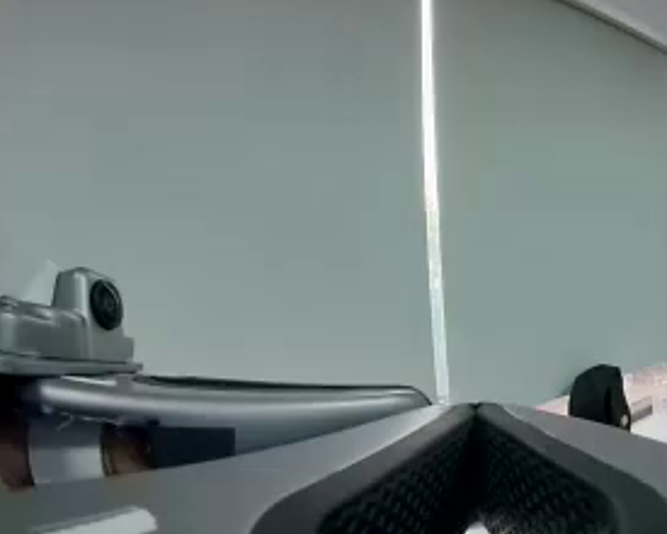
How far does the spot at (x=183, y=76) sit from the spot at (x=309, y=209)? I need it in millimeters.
569 millimetres
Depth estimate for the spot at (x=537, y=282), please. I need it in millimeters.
1176 millimetres
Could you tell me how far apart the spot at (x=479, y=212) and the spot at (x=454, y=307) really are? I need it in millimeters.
333 millimetres
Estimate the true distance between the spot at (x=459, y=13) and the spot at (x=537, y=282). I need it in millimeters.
1124 millimetres
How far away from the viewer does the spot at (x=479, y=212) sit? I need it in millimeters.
1162 millimetres
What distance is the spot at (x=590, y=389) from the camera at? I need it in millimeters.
1029 millimetres
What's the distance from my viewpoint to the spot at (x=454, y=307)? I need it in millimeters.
1132 millimetres
